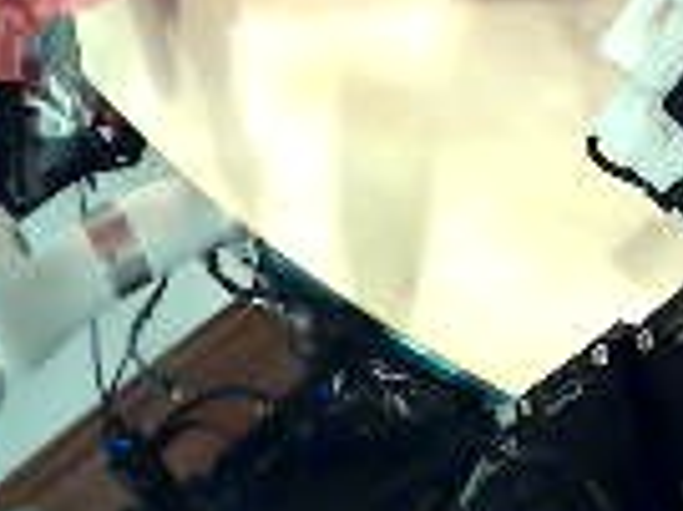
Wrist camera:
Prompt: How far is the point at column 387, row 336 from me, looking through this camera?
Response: 39.9 cm

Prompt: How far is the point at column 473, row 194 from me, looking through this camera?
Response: 16.8 cm

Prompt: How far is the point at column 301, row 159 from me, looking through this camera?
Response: 24.6 cm

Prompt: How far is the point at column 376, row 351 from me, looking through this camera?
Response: 40.9 cm

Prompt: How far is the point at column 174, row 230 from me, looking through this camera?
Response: 41.5 cm

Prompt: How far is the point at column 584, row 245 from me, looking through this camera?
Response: 14.2 cm

